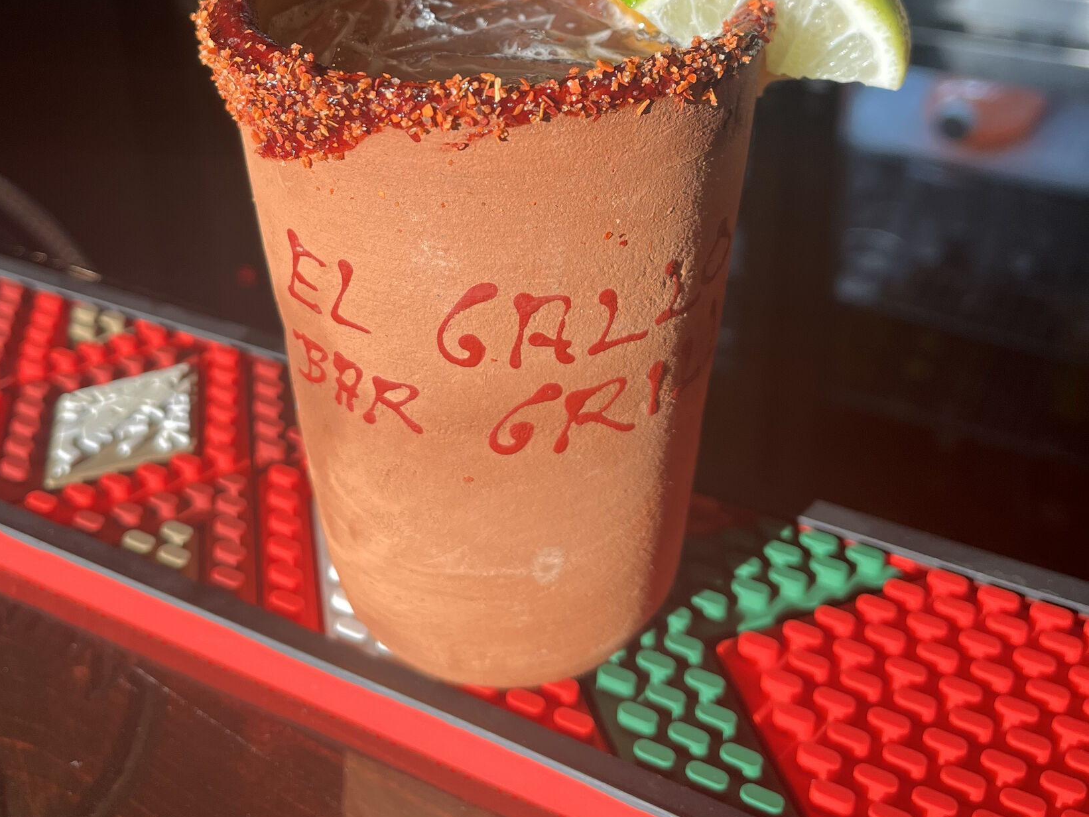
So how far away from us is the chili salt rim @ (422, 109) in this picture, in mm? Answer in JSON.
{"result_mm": 279}
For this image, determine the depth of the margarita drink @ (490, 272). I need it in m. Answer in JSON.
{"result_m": 0.293}
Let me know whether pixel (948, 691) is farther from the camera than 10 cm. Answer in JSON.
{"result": true}
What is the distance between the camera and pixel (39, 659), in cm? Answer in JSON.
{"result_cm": 34.6}
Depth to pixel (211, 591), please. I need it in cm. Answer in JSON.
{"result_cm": 35.5}
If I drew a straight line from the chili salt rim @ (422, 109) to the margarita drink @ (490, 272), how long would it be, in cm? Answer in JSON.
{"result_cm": 3.3}
